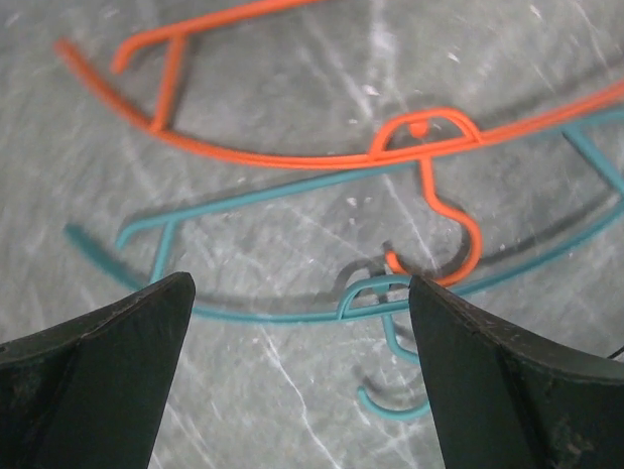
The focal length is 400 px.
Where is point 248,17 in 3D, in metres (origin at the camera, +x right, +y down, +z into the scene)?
(-0.036, -0.123, 0.224)

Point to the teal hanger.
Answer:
[245,202]

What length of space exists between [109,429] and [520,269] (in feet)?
0.801

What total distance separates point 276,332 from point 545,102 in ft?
0.748

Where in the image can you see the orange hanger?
(296, 161)

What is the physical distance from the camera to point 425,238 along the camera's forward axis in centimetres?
25.7

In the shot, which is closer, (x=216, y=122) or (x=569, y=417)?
(x=569, y=417)

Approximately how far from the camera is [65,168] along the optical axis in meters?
0.265

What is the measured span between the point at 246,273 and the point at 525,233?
0.187 m

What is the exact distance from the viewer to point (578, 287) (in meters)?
0.258

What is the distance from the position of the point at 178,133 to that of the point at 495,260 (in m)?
0.220

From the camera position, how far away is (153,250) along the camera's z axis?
27.8cm

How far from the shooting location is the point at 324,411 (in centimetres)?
31.0

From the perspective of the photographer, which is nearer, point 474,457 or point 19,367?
point 19,367

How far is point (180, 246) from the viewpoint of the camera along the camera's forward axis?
10.82 inches

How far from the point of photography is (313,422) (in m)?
0.315

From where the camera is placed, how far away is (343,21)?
221 millimetres

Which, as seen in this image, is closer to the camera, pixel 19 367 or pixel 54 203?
pixel 19 367

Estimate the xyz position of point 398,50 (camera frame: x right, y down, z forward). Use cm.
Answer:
(4.9, -10.4, 22.3)
